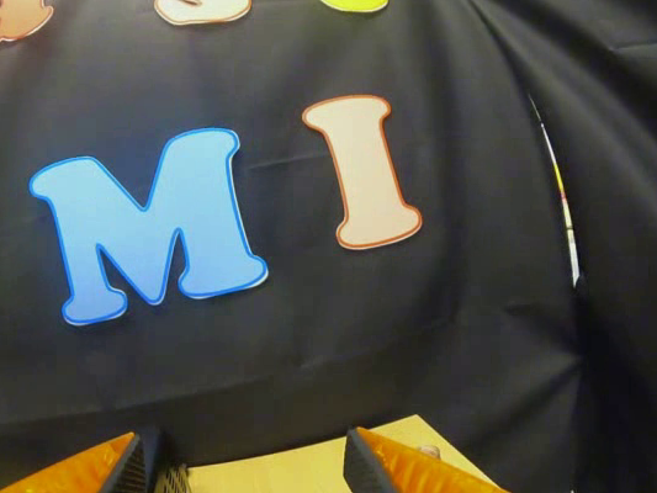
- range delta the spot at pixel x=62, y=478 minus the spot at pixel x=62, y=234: -0.430 m
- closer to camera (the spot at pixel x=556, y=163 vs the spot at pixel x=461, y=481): the spot at pixel x=461, y=481
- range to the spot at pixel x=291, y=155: 0.616 m
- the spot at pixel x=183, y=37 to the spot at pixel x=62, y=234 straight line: 0.429 m
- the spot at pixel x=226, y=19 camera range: 0.577 m
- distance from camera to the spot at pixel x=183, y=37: 0.555 m
